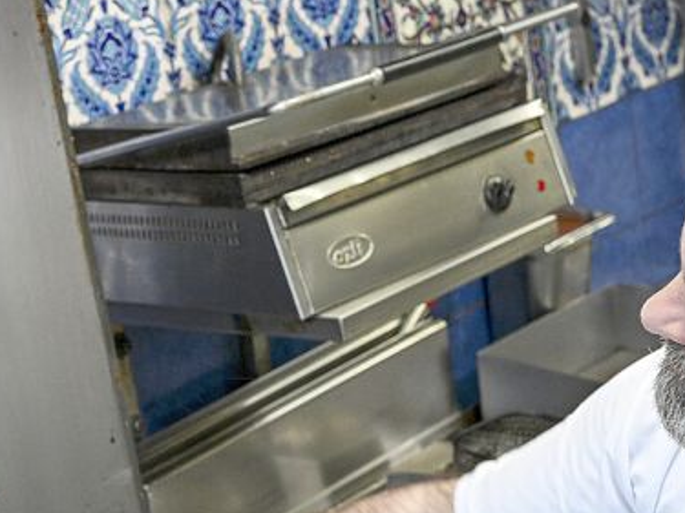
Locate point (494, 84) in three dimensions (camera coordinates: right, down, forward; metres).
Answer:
(0.25, -0.29, 2.98)

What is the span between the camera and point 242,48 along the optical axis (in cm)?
318

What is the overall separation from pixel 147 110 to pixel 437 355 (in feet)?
3.04

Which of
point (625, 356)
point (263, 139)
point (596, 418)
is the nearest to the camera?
point (596, 418)

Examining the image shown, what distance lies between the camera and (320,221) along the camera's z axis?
8.63ft

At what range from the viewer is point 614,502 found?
5.86ft

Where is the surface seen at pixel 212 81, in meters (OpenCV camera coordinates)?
(-0.23, -0.31, 3.09)

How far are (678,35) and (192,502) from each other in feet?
6.71

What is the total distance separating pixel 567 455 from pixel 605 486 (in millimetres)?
57

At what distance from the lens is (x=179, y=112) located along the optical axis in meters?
2.77

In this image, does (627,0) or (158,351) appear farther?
(627,0)

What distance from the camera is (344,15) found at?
3.39m

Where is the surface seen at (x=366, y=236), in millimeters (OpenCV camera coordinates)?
(36, -31, 2709)

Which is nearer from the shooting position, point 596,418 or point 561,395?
point 596,418

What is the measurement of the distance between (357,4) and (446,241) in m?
0.74

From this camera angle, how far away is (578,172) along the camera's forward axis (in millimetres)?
4010

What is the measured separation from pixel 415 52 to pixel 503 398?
0.82 meters

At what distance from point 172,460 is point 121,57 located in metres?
0.68

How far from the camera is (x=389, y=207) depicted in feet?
9.03

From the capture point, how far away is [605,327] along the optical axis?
3.77 m

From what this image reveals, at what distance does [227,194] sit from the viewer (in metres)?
2.59

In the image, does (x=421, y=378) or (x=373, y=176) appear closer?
(x=373, y=176)

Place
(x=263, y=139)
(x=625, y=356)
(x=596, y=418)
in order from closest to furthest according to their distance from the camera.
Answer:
1. (x=596, y=418)
2. (x=263, y=139)
3. (x=625, y=356)
